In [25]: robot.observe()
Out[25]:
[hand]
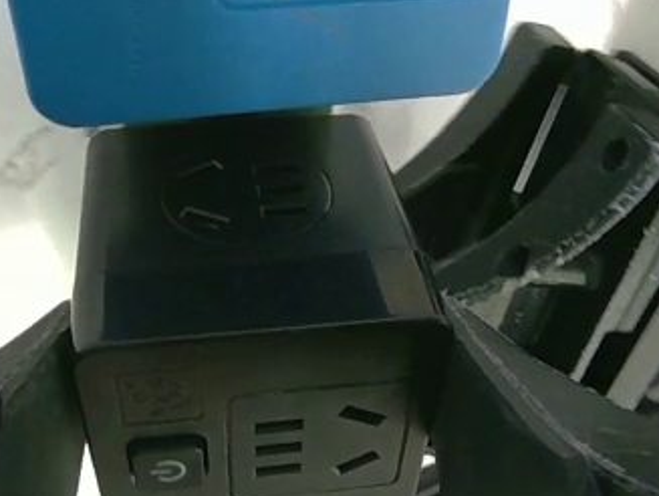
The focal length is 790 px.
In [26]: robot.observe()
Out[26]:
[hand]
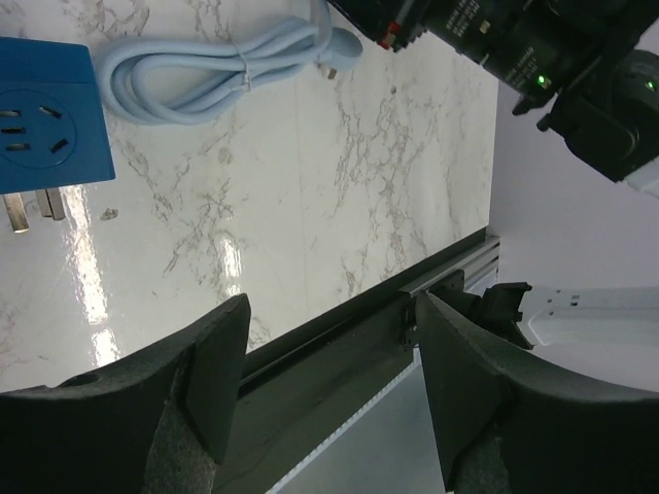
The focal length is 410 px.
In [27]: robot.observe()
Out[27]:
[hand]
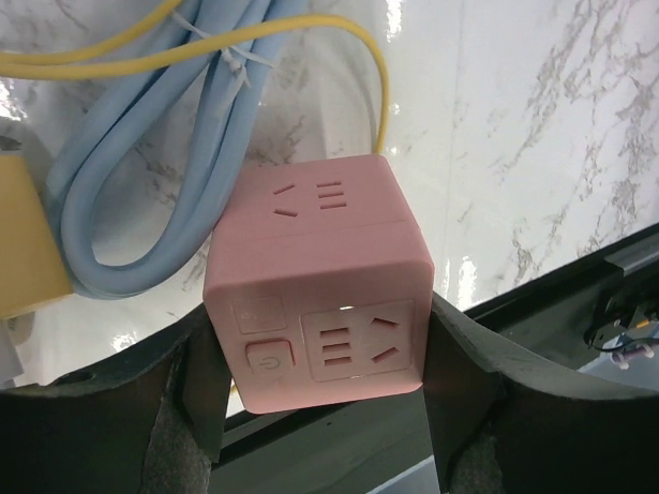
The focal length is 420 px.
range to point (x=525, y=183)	24.8 centimetres
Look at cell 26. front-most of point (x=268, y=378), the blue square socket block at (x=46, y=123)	the blue square socket block at (x=46, y=123)
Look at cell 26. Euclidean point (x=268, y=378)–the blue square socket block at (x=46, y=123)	27.9 centimetres
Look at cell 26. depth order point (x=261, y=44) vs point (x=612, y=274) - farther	point (x=612, y=274)
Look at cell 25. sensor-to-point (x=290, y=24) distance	11.4 centimetres
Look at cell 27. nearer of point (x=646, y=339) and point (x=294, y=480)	point (x=294, y=480)
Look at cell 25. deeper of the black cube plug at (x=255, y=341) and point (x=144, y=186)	point (x=144, y=186)
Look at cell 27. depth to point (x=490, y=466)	8.0 centimetres
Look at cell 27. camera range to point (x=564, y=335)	36.5 centimetres
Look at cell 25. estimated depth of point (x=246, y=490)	13.7 centimetres
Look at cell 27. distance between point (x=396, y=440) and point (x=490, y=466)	25.9 centimetres
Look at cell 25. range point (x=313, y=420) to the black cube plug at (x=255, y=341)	2.1 centimetres
